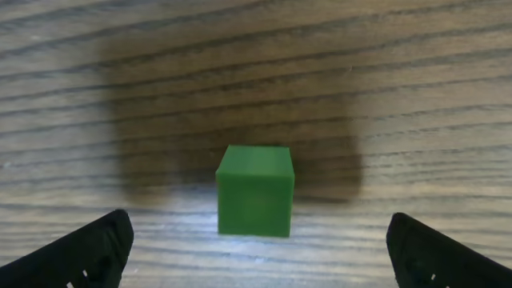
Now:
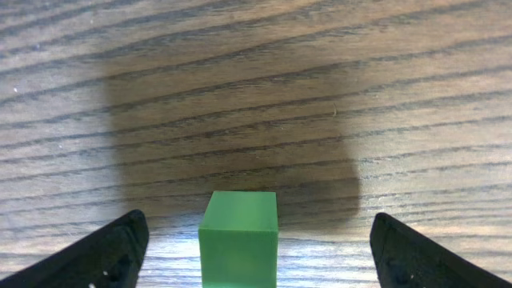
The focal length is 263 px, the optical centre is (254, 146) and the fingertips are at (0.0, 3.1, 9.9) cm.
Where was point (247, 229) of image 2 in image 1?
[264, 173]
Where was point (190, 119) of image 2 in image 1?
[206, 72]
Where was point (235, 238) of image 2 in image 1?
[252, 182]
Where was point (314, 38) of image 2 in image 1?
out of view
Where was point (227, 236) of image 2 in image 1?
[244, 180]
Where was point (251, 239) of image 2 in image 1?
[268, 183]
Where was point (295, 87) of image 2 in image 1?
[314, 41]
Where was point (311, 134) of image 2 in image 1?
[326, 90]
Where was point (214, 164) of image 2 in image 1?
[228, 118]
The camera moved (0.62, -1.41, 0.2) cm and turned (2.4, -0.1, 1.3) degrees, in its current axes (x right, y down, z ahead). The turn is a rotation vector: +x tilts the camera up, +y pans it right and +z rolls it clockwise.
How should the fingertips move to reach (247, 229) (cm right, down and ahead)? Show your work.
In image 1: (264, 173)
Lens distortion: small
Without the rotation = (264, 173) rotated by (-2.4, 0.1, -1.3) degrees = (265, 184)
Disparity in y = 184 − 229 = -45 px
Pixels from centre = 184 − 146 = 38 px
Depth = (focal length × move down − pixels from centre × move ahead) ÷ disparity = (263 × (-1.41) − 38 × 0.2) ÷ (-45) = (-370.83 − 7.6) ÷ (-45) = -378.43 ÷ (-45) = 8.4 cm
Right of the camera = (x − centre x) × depth ÷ focal length = (247 − 254) × 8.4 ÷ 263 = -0.2 cm
Down from the camera = (y − centre y) × depth ÷ focal length = (229 − 146) × 8.4 ÷ 263 = 2.7 cm
Offset = (right, down, depth) − fingertips = (-0.2, 2.7, 8.4) − (0.0, 3.1, 9.9) = (-0.2, -0.4, -1.5) cm
Would closing now pinch that exact spot? maybe
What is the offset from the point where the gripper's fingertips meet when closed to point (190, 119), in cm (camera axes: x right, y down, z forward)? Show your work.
In image 1: (206, 72)
Lens distortion: small
Without the rotation = (206, 72) rotated by (-2.4, 0.1, -1.3) degrees = (205, 85)
Disparity in y = 85 − 119 = -34 px
Pixels from centre = 85 − 146 = -61 px
Depth = (focal length × move down − pixels from centre × move ahead) ÷ disparity = (263 × (-1.41) − (-61) × 0.2) ÷ (-34) = (-370.83 − (-12.2)) ÷ (-34) = -358.63 ÷ (-34) = 10.5 cm
Right of the camera = (x − centre x) × depth ÷ focal length = (190 − 254) × 10.5 ÷ 263 = -2.6 cm
Down from the camera = (y − centre y) × depth ÷ focal length = (119 − 146) × 10.5 ÷ 263 = -1.1 cm
Offset = (right, down, depth) − fingertips = (-2.6, -1.1, 10.5) − (0.0, 3.1, 9.9) = (-2.6, -4.2, 0.6) cm
Would closing now pinch that exact spot? no
